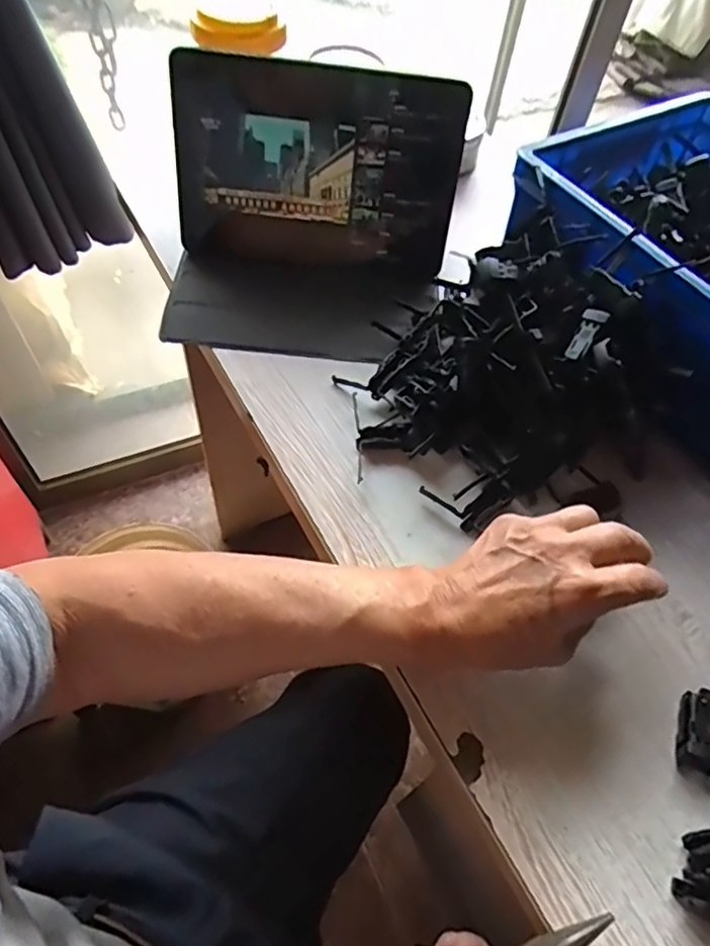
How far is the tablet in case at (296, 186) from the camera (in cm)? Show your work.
Edges: (319, 63), (321, 358)
Actual size ≈ 26.5 cm
Apparent size = √((321 − 319)² + (358 − 63)²) = 295 px
Focal length ≈ 610 px
Distance = focal length × actual size ÷ apparent size = 610 × 26.5 ÷ 295 = 54.8 cm
